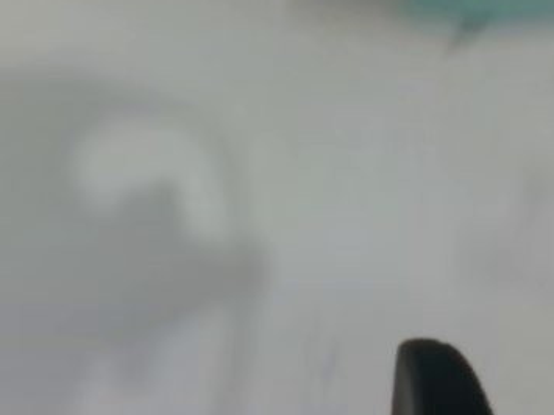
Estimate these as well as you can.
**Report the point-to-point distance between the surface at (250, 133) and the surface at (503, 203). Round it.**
Straight line: 11 cm.

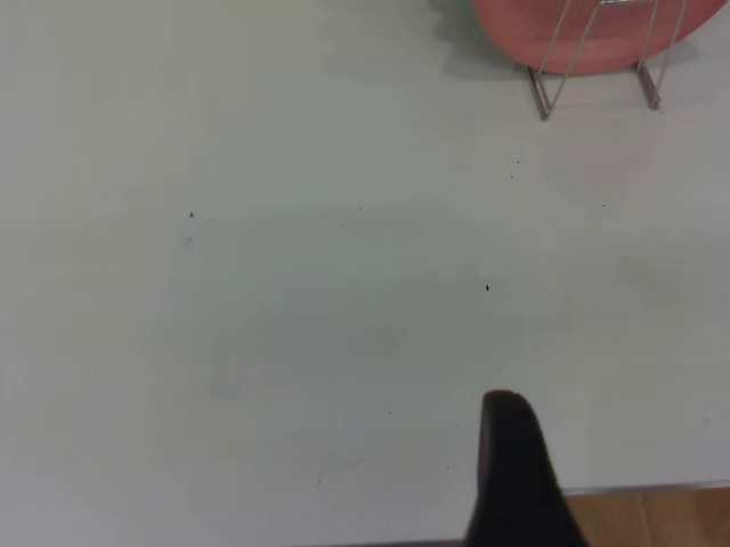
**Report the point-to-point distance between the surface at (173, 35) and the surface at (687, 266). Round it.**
Straight line: 43 cm.

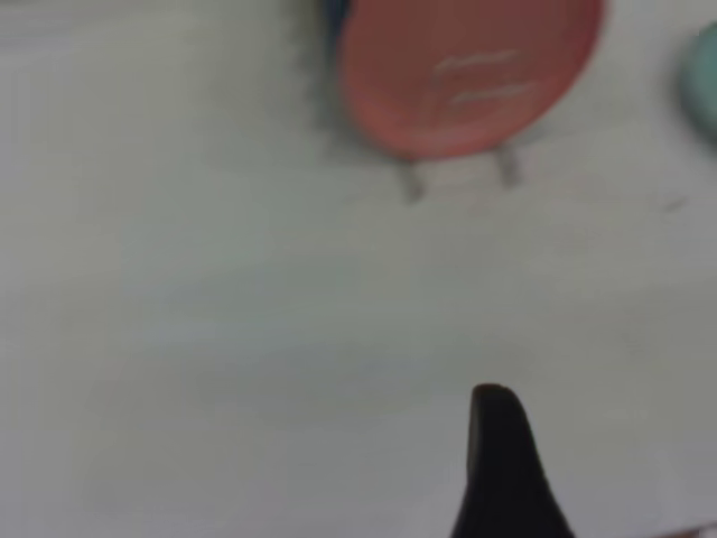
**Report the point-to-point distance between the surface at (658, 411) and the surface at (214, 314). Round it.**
Straight line: 31 cm.

